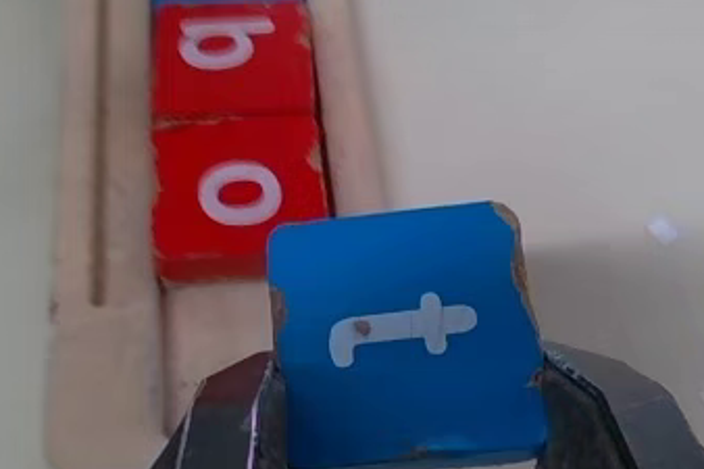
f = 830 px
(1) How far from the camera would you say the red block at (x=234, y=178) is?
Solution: About 15.1 cm from the camera.
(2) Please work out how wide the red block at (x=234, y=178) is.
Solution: The red block at (x=234, y=178): about 3.1 cm.
